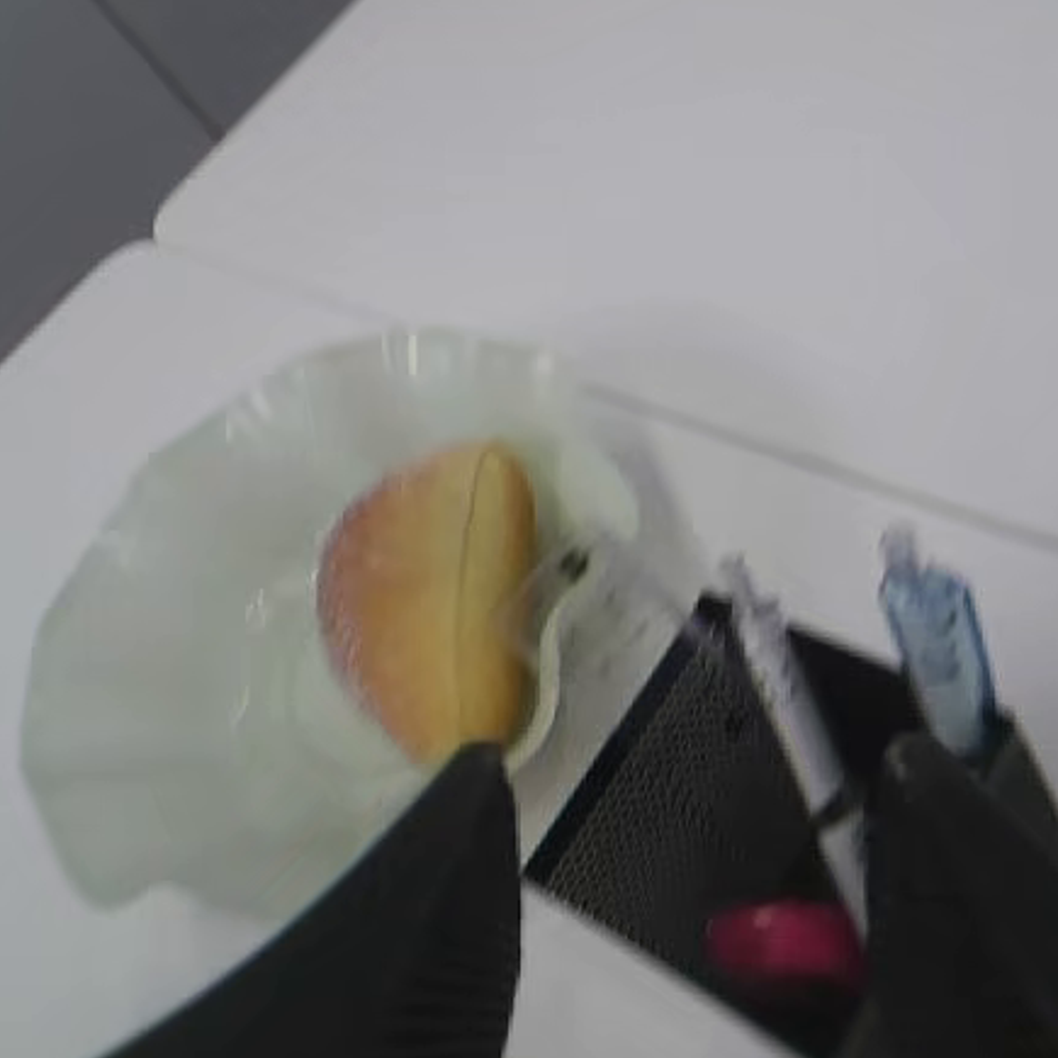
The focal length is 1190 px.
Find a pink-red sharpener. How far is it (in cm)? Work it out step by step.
Pixel: (789, 940)
Opposite edges: (782, 901), (785, 988)
Apparent span = sqrt((785 - 782)^2 + (988 - 901)^2) = 87 px
Actual span: about 1.9 cm
Depth = focal length * actual span / apparent span = 1190 * 1.9 / 87 = 26.0 cm
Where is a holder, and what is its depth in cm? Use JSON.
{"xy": [718, 813], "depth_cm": 27.6}
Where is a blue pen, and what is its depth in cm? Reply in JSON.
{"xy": [935, 638], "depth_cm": 19.0}
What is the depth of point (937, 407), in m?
0.392
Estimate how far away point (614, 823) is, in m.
0.246
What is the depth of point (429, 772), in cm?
35.4
